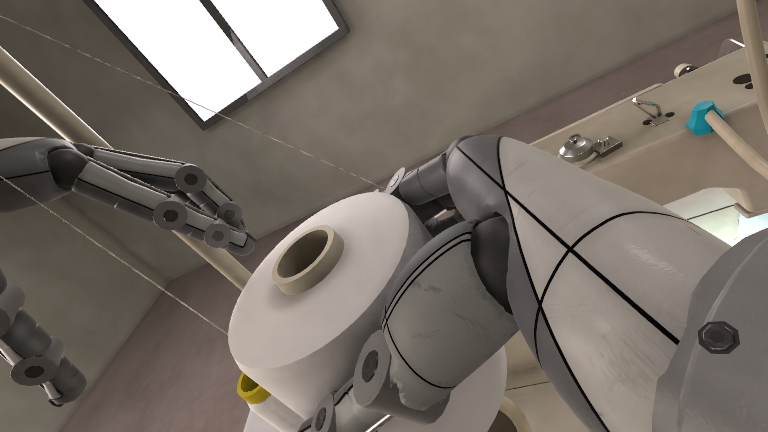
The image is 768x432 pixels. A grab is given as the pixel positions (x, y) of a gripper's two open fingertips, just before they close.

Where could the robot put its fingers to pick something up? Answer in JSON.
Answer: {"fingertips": [[262, 308], [356, 219]]}

